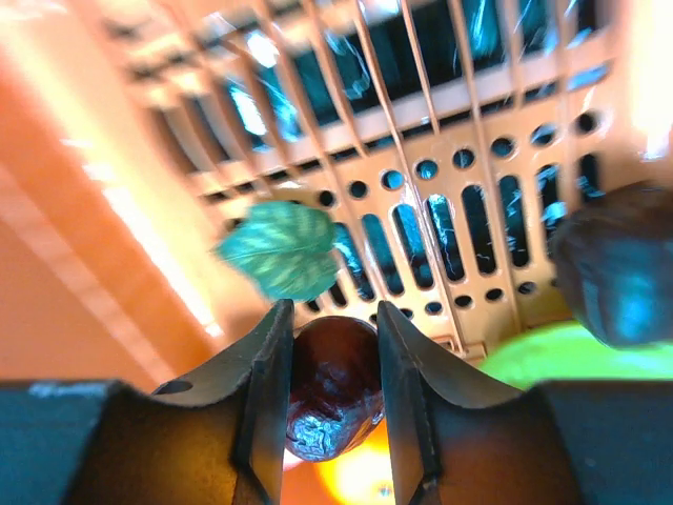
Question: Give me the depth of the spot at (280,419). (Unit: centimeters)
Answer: Depth: 10.9 centimeters.

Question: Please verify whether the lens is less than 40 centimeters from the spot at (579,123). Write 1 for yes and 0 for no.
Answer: 1

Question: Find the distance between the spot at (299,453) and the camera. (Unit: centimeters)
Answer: 12.6 centimeters from the camera.

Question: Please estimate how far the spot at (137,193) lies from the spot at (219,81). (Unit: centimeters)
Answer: Just about 7.0 centimeters.

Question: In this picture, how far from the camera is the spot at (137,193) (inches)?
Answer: Approximately 7.7 inches.

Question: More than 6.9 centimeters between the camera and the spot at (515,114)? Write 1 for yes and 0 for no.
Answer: 1

